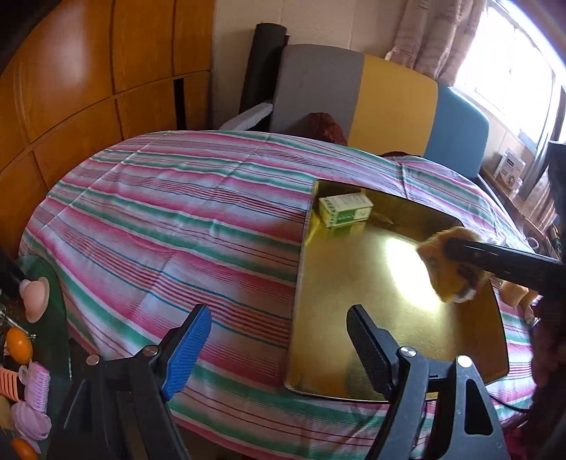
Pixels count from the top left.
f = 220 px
### Okay, how far behind the spot at (406, 371) does the spot at (392, 323) sit?
Depth difference is 15.3 cm.

### does the spot at (249, 226) sit closer to the lens than the spot at (439, 190) does
yes

### So is the spot at (280, 246) further from the camera than 55 cm, would you say?
no

### Is the spot at (345, 167) or the spot at (286, 242) the nearer one?
That's the spot at (286, 242).

